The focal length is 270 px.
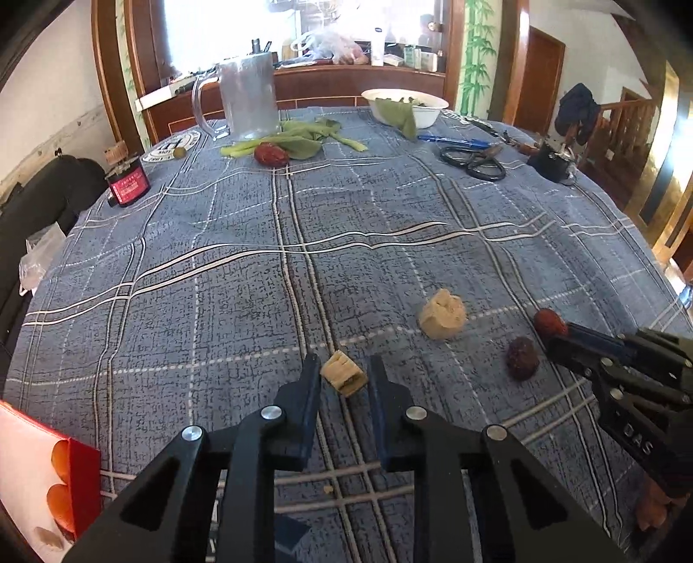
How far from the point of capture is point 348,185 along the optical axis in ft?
0.808

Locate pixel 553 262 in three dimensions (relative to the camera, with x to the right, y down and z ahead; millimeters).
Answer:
(189, -28, 185)

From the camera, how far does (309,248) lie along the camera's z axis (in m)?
0.190

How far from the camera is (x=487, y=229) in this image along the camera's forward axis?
20.6 cm

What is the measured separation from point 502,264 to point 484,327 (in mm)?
66

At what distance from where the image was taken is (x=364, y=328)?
0.149m

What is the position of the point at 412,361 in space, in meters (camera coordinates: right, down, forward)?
(0.037, 0.036, 0.136)

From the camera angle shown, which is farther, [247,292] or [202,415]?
[247,292]

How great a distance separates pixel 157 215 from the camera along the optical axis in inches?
9.16

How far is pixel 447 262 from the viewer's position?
0.182 metres

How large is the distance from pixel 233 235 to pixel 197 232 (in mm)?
40

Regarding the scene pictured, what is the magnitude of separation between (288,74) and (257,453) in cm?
94.7

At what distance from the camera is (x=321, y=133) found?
1.079 ft

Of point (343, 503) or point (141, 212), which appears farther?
point (141, 212)

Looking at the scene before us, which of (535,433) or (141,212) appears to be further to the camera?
(141,212)

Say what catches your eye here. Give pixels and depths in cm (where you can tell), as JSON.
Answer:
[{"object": "red box", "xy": [52, 481]}, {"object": "small tan fruit chunk", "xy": [343, 378], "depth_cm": 10.6}, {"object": "blue plaid worktop", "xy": [260, 277], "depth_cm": 17.4}, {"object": "dark wrinkled jujube", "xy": [523, 358], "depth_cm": 12.2}, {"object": "larger tan chunk", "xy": [443, 314], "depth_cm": 14.1}]

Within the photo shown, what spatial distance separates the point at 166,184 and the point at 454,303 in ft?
1.197

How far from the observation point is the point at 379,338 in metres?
0.146
